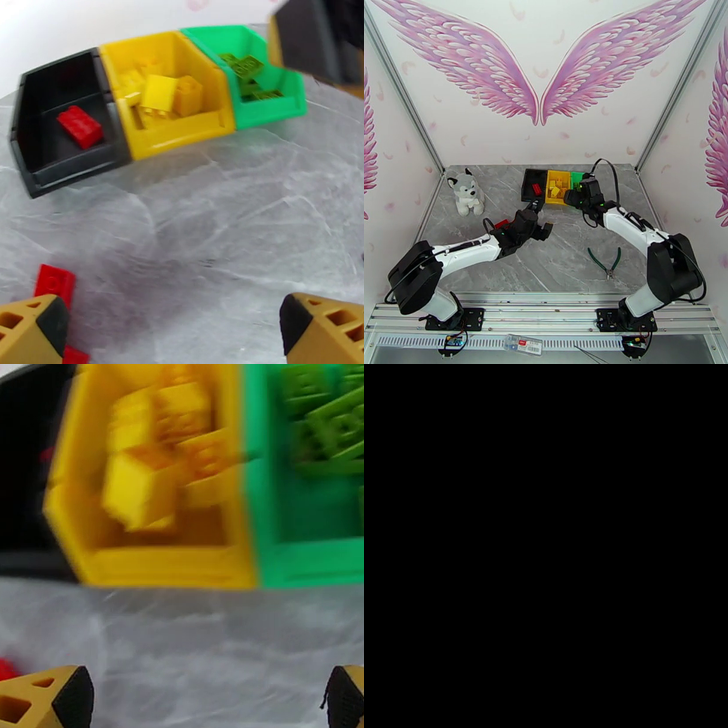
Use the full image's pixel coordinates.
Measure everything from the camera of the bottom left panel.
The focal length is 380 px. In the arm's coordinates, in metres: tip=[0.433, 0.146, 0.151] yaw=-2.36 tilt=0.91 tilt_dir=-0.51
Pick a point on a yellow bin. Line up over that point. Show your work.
Yellow bin: at (152, 568)
Where the gripper would land: (287, 661)
Error right in the picture ≈ -0.072 m
Error up in the picture ≈ 0.058 m
Picture right, in the arm's axes = (cos(yaw), sin(yaw)) = (cos(-2.36), sin(-2.36)) = (-0.710, -0.704)
Picture up, in the arm's axes = (-sin(yaw), cos(yaw)) = (0.704, -0.710)
Move = error right × picture right + error up × picture up = -0.072 × (-0.710, -0.704) + 0.058 × (0.704, -0.710) = (0.092, 0.010) m
Target = tip + move = (0.433, 0.146) + (0.092, 0.010) = (0.525, 0.156) m
Distance to move = √(0.092² + 0.010²) = 0.093 m
Lined up before moving (within 0.02 m)? 0.093 ≥ 0.02, so no
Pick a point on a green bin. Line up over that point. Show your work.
Green bin: at (356, 563)
Where the gripper would land: (287, 661)
Error right in the picture ≈ 0.045 m
Error up in the picture ≈ 0.050 m
Picture right, in the arm's axes = (cos(yaw), sin(yaw)) = (cos(-2.36), sin(-2.36)) = (-0.710, -0.704)
Picture up, in the arm's axes = (-sin(yaw), cos(yaw)) = (0.704, -0.710)
Move = error right × picture right + error up × picture up = 0.045 × (-0.710, -0.704) + 0.050 × (0.704, -0.710) = (0.003, -0.067) m
Target = tip + move = (0.433, 0.146) + (0.003, -0.067) = (0.436, 0.079) m
Distance to move = √(0.003² + (-0.067)²) = 0.067 m
Lined up before moving (within 0.02 m)? 0.067 ≥ 0.02, so no
